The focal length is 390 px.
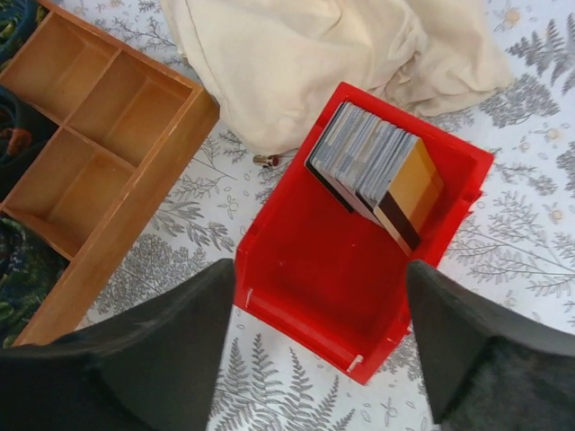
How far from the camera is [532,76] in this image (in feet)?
1.08

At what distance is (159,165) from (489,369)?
309mm

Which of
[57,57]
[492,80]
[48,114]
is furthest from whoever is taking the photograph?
[57,57]

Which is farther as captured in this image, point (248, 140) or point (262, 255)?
point (248, 140)

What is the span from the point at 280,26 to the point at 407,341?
27.4 cm

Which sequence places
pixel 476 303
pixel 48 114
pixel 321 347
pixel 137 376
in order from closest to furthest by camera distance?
1. pixel 137 376
2. pixel 476 303
3. pixel 321 347
4. pixel 48 114

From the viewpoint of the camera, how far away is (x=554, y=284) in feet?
0.95

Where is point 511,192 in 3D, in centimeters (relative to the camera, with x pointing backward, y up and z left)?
(-31.2, 1.9, -18.9)

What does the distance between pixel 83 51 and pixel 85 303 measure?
0.25 meters

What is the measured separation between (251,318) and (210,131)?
17.6 centimetres

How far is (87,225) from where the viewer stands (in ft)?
1.21

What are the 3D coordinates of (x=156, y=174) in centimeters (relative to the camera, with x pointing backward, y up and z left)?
(-33.8, 3.4, 10.9)

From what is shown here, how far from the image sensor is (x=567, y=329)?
0.925ft

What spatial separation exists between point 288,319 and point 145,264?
0.494ft

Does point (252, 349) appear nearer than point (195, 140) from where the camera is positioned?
Yes

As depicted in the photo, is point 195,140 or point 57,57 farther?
point 57,57

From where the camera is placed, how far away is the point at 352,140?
10.43 inches

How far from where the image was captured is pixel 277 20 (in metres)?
0.32

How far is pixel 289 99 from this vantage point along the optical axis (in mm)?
322

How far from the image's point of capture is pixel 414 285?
131mm

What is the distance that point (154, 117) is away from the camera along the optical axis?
383mm

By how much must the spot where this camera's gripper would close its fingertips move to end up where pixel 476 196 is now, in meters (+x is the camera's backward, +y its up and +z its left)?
(-0.093, 0.033, -0.110)

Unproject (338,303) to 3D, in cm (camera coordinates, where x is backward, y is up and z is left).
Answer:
(-31.6, -7.2, -4.2)

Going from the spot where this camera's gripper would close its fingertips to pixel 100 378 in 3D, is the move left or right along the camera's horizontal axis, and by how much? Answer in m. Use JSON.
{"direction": "left", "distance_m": 0.041}

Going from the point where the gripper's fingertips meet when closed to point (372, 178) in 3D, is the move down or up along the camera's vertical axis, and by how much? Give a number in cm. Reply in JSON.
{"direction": "up", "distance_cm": 4.5}

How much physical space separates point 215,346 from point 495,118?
1.042 ft

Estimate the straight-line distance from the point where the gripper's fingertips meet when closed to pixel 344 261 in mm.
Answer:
178
